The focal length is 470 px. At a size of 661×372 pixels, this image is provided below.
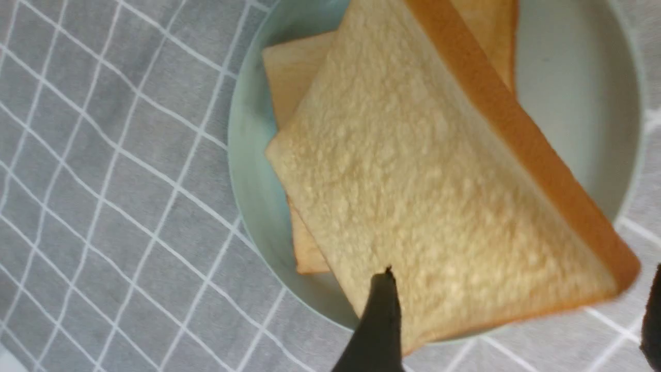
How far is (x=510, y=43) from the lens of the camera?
191mm

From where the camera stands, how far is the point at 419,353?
0.810 ft

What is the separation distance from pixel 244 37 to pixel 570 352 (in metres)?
0.23

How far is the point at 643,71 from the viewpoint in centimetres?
17.7

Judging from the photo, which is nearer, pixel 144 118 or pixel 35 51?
pixel 144 118

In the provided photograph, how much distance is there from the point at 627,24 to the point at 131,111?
280mm

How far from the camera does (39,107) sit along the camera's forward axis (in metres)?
0.36

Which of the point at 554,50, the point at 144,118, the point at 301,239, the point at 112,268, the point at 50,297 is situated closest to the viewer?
the point at 554,50

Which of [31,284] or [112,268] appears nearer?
[112,268]

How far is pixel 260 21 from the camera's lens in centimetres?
25.1

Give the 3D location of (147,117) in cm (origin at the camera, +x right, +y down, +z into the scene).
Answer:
(-12.5, -5.0, 30.4)

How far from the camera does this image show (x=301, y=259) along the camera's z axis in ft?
0.80

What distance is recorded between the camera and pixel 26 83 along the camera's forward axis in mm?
365

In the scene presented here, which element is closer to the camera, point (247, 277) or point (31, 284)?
point (247, 277)

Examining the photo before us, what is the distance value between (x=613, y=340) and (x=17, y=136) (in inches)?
16.80

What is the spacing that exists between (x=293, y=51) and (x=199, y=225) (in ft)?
0.44

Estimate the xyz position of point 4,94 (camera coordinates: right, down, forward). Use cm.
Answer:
(-27.2, -8.1, 37.9)

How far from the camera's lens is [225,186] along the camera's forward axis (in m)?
0.28

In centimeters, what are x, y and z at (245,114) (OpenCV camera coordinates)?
(-5.2, -4.4, 25.7)

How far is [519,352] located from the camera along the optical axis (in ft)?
0.74

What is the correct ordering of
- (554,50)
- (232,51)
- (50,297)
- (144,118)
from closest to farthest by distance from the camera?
(554,50)
(232,51)
(144,118)
(50,297)

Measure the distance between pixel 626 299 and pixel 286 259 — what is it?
164 mm
